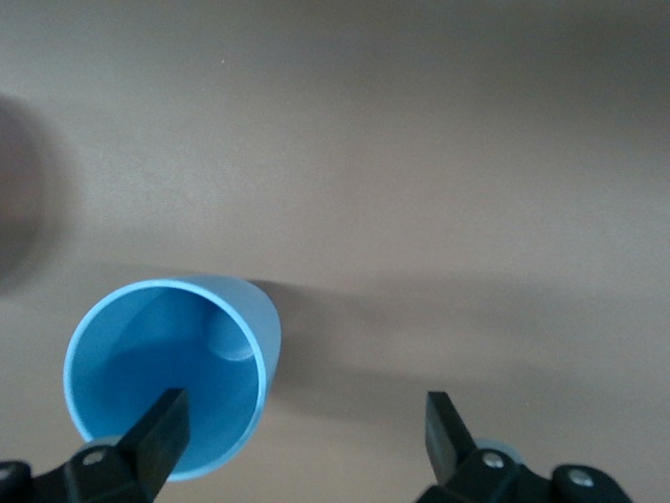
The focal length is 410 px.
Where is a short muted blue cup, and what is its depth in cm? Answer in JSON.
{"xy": [201, 334], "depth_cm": 25.8}
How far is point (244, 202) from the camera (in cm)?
25.6
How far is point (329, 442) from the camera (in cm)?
26.4
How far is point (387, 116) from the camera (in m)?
0.252
